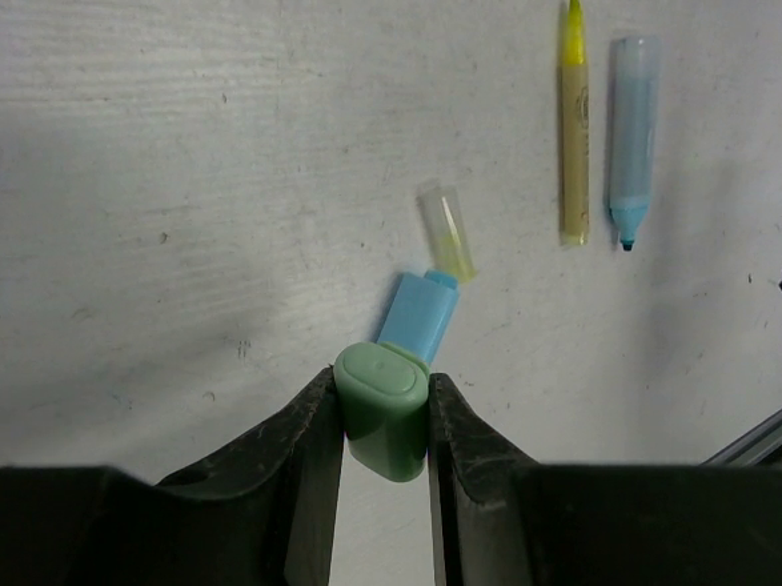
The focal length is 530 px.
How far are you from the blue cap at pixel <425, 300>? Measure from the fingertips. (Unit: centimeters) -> The blue cap at pixel <425, 300> lies roughly 5.9 cm from the fingertips.
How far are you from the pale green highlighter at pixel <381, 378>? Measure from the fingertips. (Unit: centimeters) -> The pale green highlighter at pixel <381, 378> lies roughly 2.2 cm from the fingertips.
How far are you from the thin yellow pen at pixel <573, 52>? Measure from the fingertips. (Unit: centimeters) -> The thin yellow pen at pixel <573, 52> lies roughly 17.0 cm from the fingertips.
